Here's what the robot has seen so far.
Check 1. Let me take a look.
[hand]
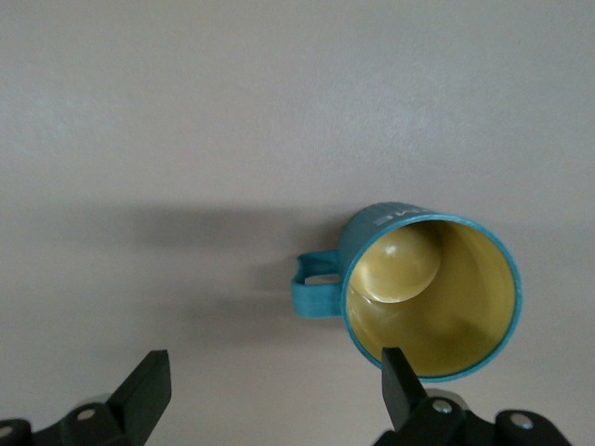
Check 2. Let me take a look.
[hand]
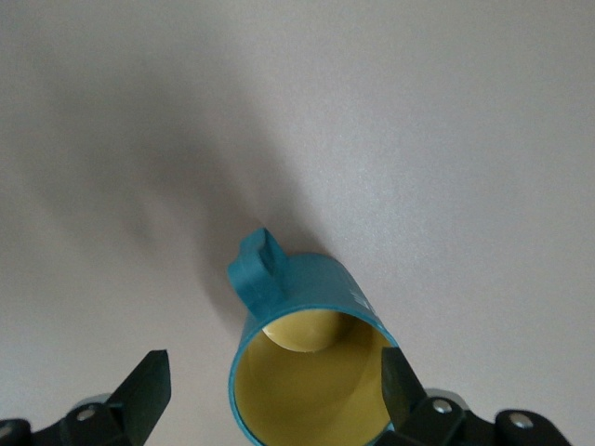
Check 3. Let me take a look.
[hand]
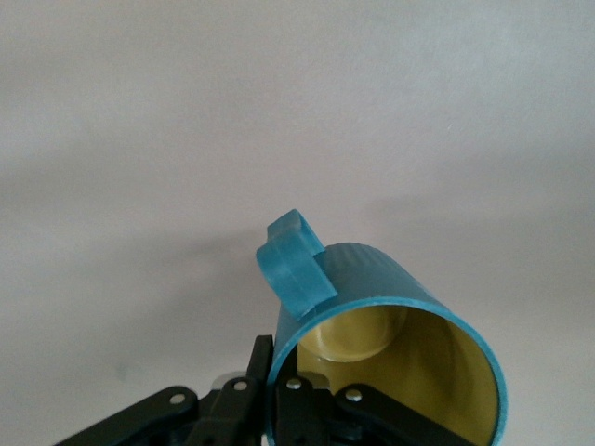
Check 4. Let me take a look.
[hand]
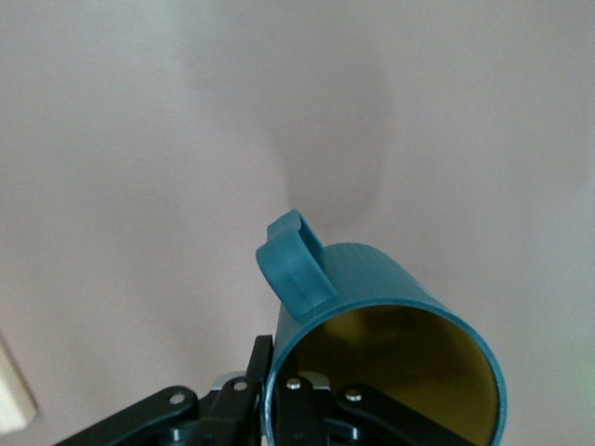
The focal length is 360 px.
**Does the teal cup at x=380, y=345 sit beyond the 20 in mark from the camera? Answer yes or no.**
no

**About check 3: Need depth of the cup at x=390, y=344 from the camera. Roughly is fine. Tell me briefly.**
Roughly 8 in.

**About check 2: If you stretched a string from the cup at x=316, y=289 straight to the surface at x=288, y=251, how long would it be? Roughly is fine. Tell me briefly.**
I'd say 3 in.

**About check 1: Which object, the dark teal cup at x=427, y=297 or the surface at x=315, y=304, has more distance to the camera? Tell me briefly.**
I'd go with the dark teal cup at x=427, y=297.

